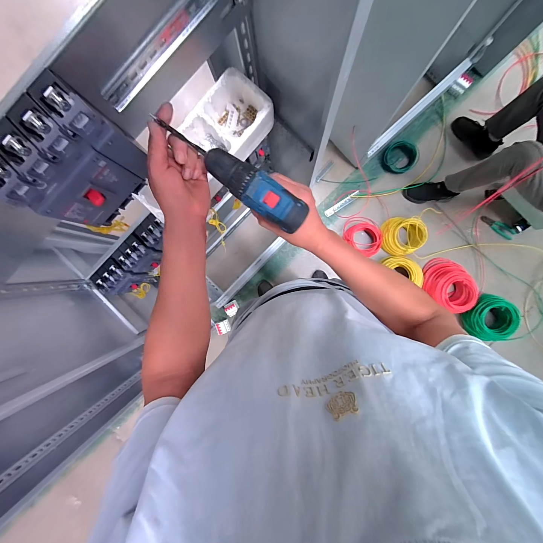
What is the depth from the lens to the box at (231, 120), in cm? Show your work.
Opposite edges: (258, 87), (204, 150)
Real size across the view ≈ 18.5 cm
Apparent size = √((258 - 204)² + (150 - 87)²) = 83 px
Focal length ≈ 250 px
Distance = focal length · real size / apparent size = 250 · 18.5 / 83 = 55.7 cm
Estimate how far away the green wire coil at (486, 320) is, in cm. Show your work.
Opposite edges: (459, 317), (521, 317)
Real size across the view ≈ 35.3 cm
Apparent size = 521 - 459 = 62 px
Distance = focal length · real size / apparent size = 250 · 35.3 / 62 = 142.3 cm
